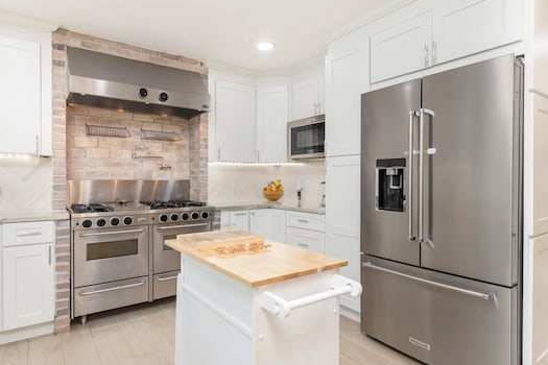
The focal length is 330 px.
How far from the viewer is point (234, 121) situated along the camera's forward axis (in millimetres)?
4174

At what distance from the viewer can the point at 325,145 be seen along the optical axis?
3484 millimetres

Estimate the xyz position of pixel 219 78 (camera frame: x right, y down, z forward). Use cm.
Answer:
(-67, -127, 404)

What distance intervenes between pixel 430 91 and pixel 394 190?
0.71m

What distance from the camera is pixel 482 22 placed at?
218cm

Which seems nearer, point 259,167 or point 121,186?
point 121,186

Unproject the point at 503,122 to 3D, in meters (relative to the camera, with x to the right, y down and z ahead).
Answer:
(1.27, -0.34, 1.96)

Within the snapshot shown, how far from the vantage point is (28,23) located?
2.75 m

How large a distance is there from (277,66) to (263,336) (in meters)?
3.56

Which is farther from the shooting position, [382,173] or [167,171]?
[167,171]

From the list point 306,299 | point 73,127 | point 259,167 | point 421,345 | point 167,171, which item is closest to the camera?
point 306,299

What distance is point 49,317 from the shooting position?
2634 millimetres

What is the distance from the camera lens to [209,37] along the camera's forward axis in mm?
3265

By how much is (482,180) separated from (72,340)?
3166 millimetres

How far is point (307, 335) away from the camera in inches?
56.6

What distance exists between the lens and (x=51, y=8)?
262 cm

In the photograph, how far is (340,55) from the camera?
123 inches

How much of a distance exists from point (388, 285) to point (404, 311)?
0.20m

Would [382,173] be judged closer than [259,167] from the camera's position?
Yes

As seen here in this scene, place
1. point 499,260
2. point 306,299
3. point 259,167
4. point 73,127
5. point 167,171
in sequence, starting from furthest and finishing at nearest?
point 259,167 → point 167,171 → point 73,127 → point 499,260 → point 306,299

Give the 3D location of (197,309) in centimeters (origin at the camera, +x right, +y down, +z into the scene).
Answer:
(-39, 64, 168)

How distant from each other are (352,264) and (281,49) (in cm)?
235

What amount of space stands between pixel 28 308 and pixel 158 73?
7.89 ft
